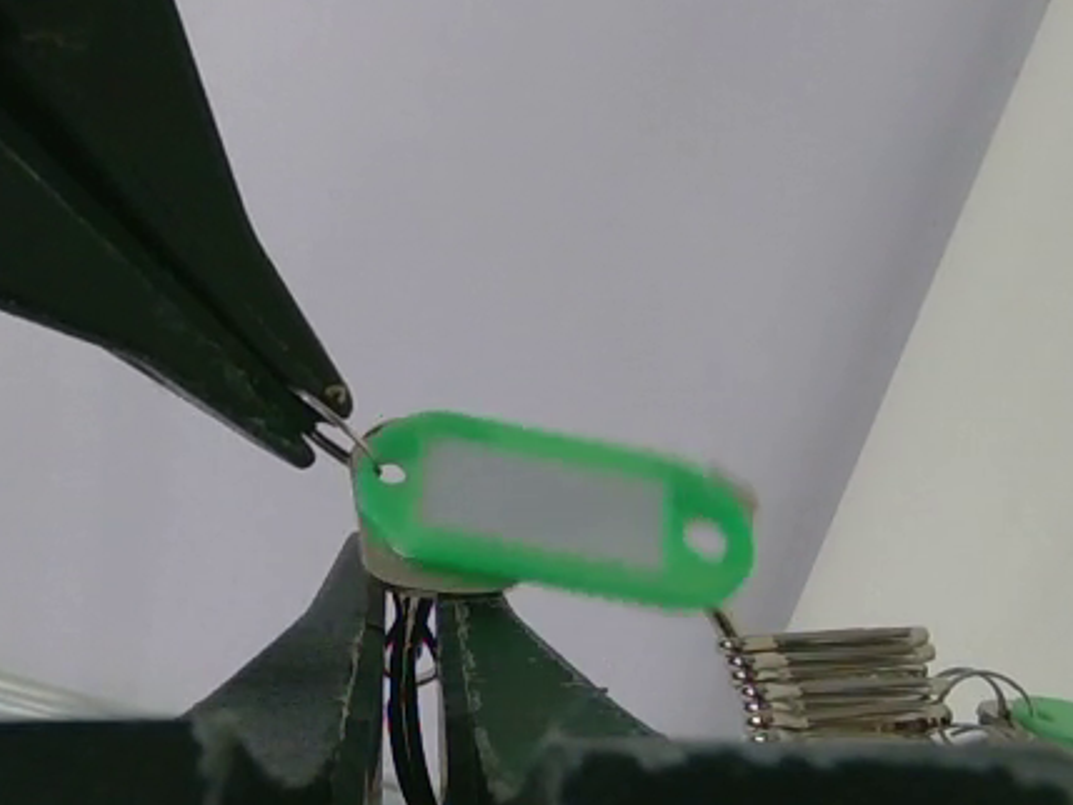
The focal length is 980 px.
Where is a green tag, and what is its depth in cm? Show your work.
Position in the image: (463, 493)
Opposite edges: (544, 583), (567, 435)
Span in the image = √((567 − 544)² + (583 − 435)²) = 150 px
Real span ≈ 1.8 cm
Distance = focal length × real span ÷ span in the image = 980 × 1.8 ÷ 150 = 11.8 cm
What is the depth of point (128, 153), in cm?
9.5
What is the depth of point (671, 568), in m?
0.107
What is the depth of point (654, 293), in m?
0.700
